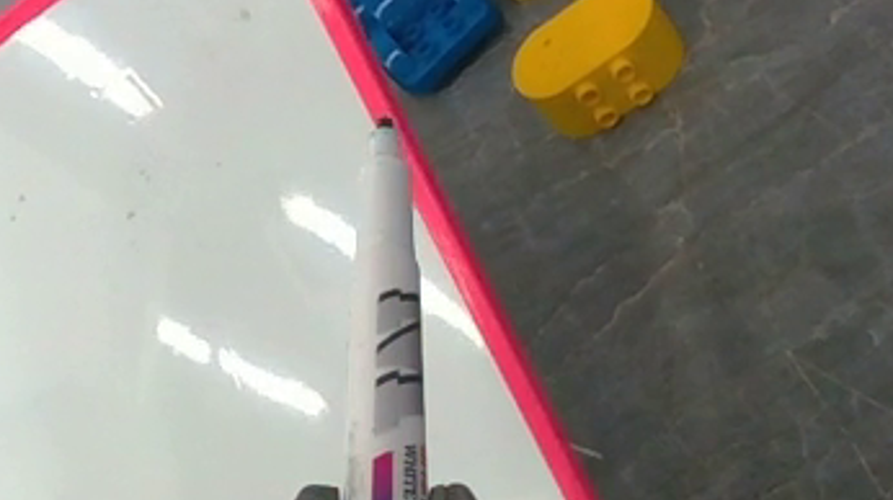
1. If the blue toy brick at [427, 14] and the yellow plastic block at [602, 52] swapped places, which way would the yellow plastic block at [602, 52] have to move across the image, right or left?
left
2. Should I advise someone starting from the blue toy brick at [427, 14] to search to the left in the image for the yellow plastic block at [602, 52]?
no
